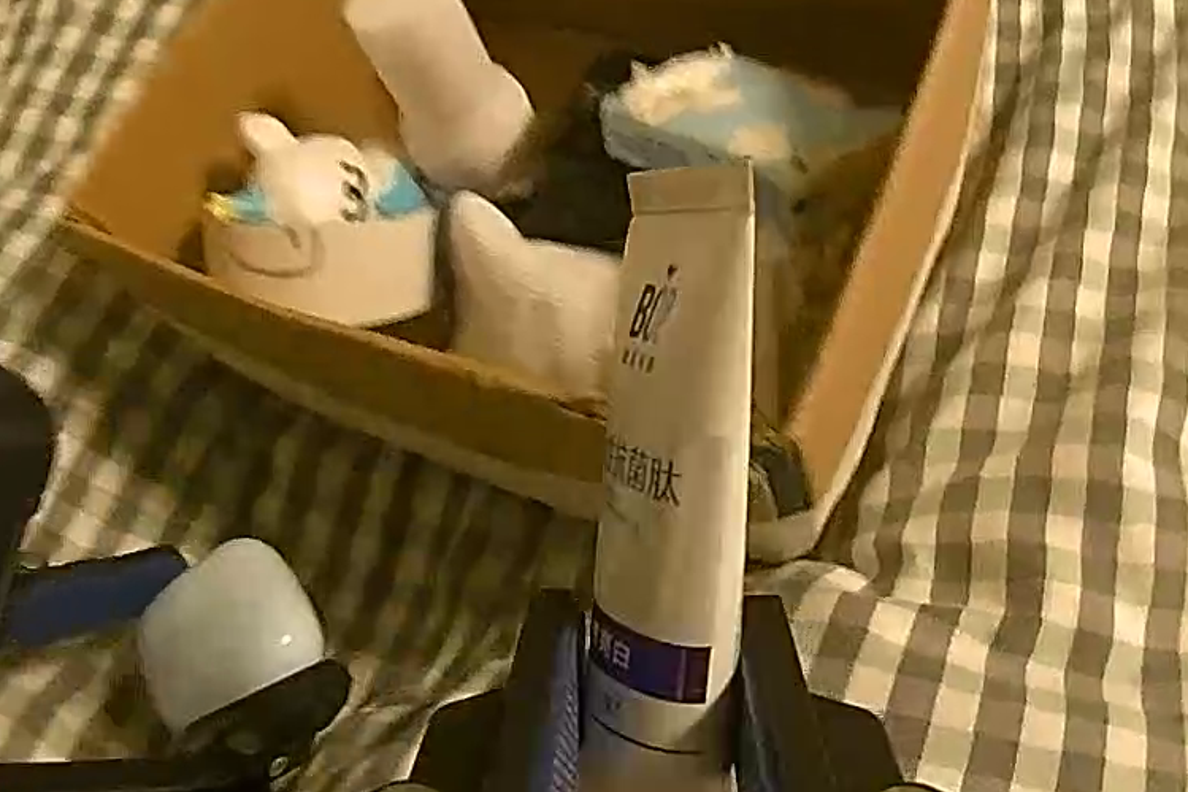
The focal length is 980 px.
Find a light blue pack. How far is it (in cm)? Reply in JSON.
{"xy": [733, 107], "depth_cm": 25.9}
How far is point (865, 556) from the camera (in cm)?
23.1
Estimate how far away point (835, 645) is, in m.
0.204
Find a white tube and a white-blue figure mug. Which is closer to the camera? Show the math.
White tube: pixel (673, 573), depth ≈ 10.4 cm
White-blue figure mug: pixel (330, 230), depth ≈ 26.4 cm
Compare the depths: 10.4 < 26.4
Closer: white tube
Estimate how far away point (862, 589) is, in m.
0.222
